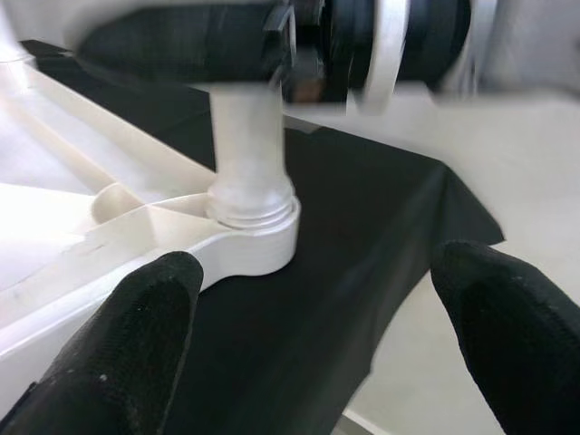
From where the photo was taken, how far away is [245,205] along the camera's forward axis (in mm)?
234

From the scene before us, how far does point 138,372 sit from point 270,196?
18.2 cm

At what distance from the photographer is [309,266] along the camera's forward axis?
27.3 centimetres

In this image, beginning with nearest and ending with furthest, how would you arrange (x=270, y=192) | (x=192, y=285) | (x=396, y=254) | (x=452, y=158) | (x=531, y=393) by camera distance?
1. (x=531, y=393)
2. (x=192, y=285)
3. (x=270, y=192)
4. (x=396, y=254)
5. (x=452, y=158)

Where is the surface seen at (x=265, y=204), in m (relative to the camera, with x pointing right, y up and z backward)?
(-0.017, 0.009, -0.238)

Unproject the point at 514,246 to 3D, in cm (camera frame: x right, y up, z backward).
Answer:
(25.5, -3.3, -42.0)

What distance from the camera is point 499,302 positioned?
74 mm

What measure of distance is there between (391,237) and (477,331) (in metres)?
0.243

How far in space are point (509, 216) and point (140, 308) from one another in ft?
1.434

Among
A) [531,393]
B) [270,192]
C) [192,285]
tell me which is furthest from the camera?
[270,192]

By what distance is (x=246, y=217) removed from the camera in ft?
0.767

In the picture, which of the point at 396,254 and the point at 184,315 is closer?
the point at 184,315

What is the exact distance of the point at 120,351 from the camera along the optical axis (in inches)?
2.42

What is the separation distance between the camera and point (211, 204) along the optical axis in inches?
9.36

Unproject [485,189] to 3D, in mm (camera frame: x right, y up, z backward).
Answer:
(219, 32, -416)

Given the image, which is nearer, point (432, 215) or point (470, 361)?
point (470, 361)

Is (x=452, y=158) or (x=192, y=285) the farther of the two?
(x=452, y=158)

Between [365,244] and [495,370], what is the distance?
0.229 meters

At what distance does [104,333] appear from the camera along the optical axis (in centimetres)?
6.4

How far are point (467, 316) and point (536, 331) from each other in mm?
18

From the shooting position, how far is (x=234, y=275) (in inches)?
10.12

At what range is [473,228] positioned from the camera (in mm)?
421
